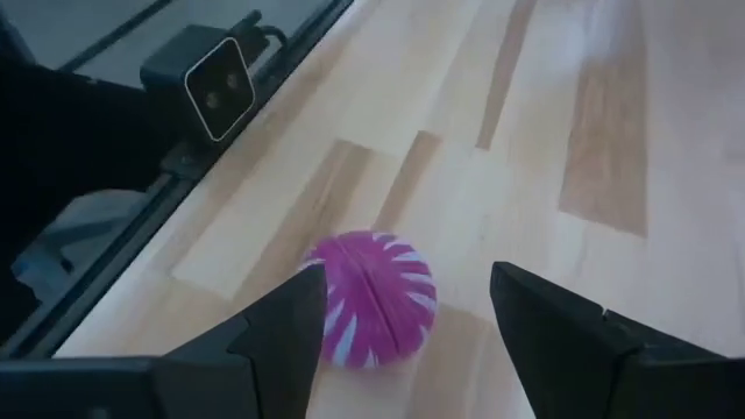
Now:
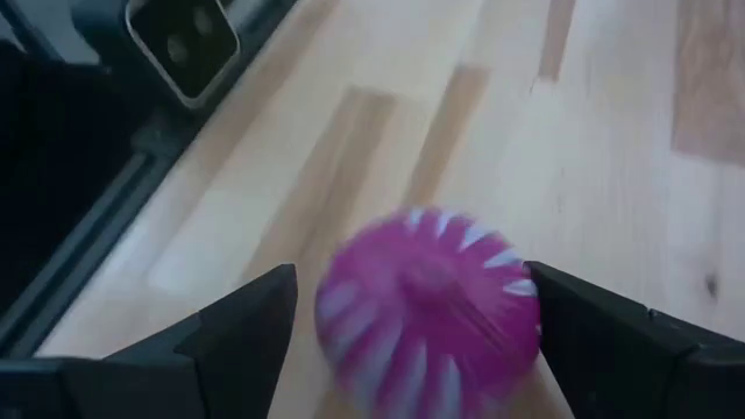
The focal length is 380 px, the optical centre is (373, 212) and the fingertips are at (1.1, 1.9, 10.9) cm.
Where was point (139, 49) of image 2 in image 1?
[190, 101]
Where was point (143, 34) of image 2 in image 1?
[192, 89]
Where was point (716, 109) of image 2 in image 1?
[588, 183]
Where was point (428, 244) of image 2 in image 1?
[379, 256]
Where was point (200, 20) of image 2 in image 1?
[231, 80]
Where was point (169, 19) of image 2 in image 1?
[211, 78]
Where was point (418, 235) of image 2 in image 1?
[374, 248]
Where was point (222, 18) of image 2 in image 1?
[246, 77]
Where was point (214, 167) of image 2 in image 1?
[229, 191]
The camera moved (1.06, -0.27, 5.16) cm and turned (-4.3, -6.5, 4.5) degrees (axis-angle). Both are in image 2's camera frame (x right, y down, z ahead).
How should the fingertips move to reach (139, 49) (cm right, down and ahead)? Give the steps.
Match in image 1: (190, 101)
Lens distortion: small
With the camera's turn undone = (190, 101) rotated by (4.3, 6.5, -4.5) degrees = (228, 88)
Parallax in x = 228 - 139 = 89 px
Pixels from centre = 228 - 373 = -145 px
Depth = (focal length * move right - pixels from centre * move ahead) / parallax = (380 * 1.06 - (-145) * 5.16) / 89 = (402.8 - (-748.2)) / 89 = 1151 / 89 = 12.9 cm
Right of the camera: about -8.1 cm
Down from the camera: about -5.6 cm
Offset = (right, down, depth) - fingertips = (-8.1, -5.6, 12.9) - (1.1, 1.9, 10.9) = (-9.2, -7.5, 2.0) cm
Would closing now pinch that exact spot? no
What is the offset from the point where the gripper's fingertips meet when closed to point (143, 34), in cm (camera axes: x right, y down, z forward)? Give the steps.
Match in image 1: (192, 89)
Lens distortion: small
With the camera's turn undone = (192, 89) rotated by (4.3, 6.5, -4.5) degrees = (229, 76)
Parallax in x = 229 - 143 = 86 px
Pixels from centre = 229 - 373 = -144 px
Depth = (focal length * move right - pixels from centre * move ahead) / parallax = (380 * 1.06 - (-144) * 5.16) / 86 = (402.8 - (-743.04)) / 86 = 1145.84 / 86 = 13.3 cm
Right of the camera: about -8.1 cm
Down from the camera: about -6.4 cm
Offset = (right, down, depth) - fingertips = (-8.1, -6.4, 13.3) - (1.1, 1.9, 10.9) = (-9.2, -8.3, 2.4) cm
Would closing now pinch that exact spot? no
